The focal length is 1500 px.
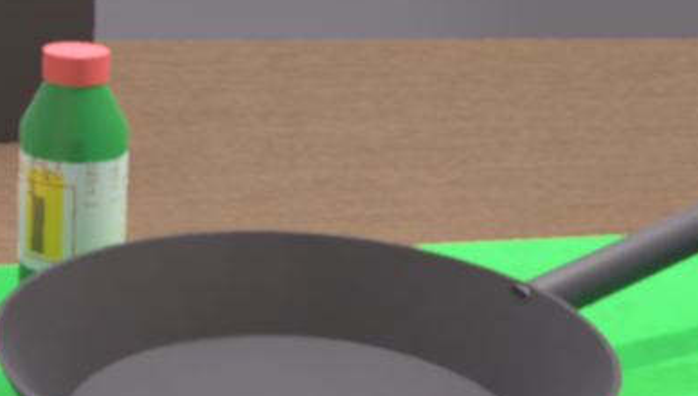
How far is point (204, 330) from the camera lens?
0.669m

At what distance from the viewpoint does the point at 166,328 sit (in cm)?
65.9

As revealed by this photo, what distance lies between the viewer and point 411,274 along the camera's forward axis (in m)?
0.680

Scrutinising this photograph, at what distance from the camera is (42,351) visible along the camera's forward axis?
1.943ft

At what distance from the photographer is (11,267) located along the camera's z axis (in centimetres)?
74.3

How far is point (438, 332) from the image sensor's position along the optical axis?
0.666 metres

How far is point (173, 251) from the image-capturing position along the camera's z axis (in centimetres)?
67.0

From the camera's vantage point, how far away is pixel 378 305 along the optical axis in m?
0.680

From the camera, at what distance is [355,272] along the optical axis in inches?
26.99
